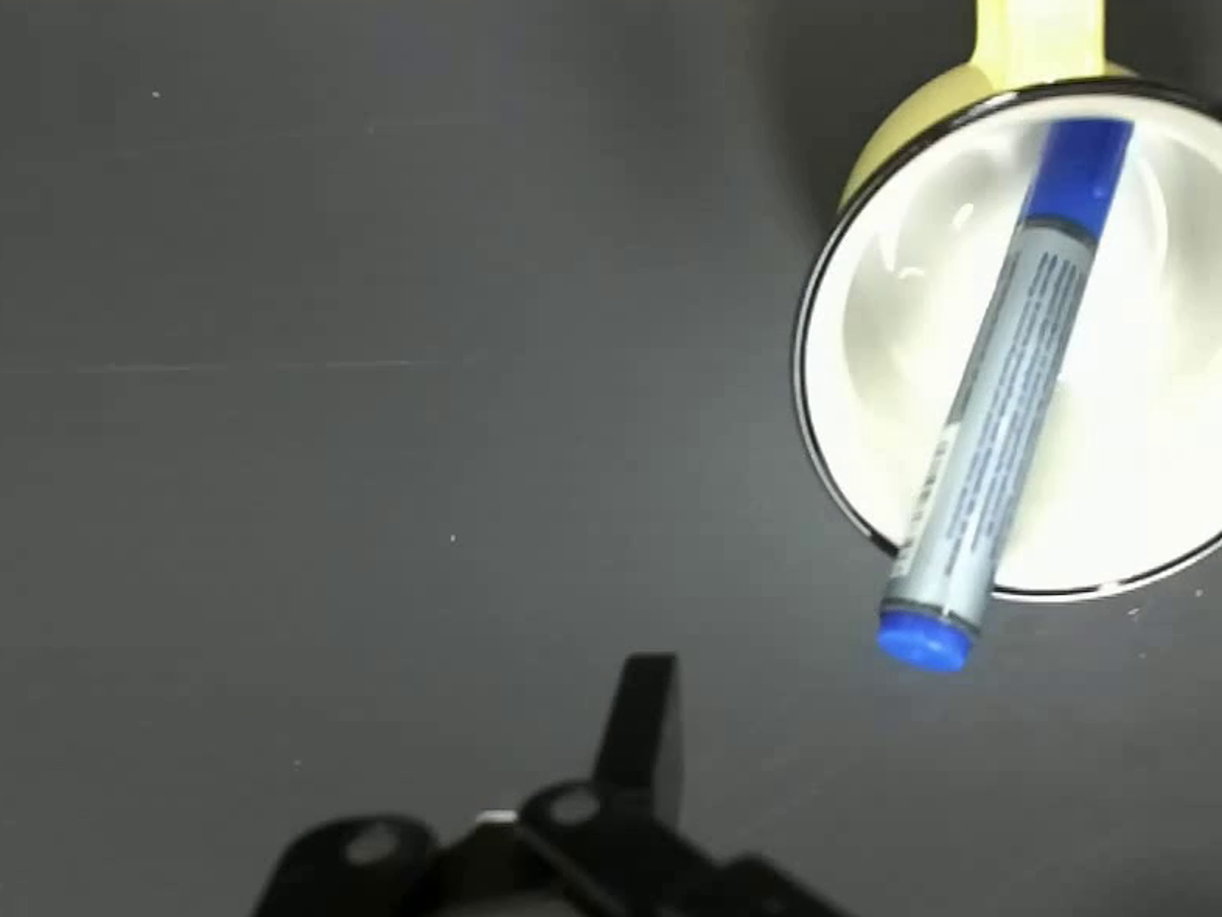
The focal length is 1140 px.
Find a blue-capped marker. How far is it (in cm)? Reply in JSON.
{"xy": [964, 510], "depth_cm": 20.1}
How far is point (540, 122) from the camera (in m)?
0.268
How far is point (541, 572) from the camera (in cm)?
33.4
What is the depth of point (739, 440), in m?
0.307
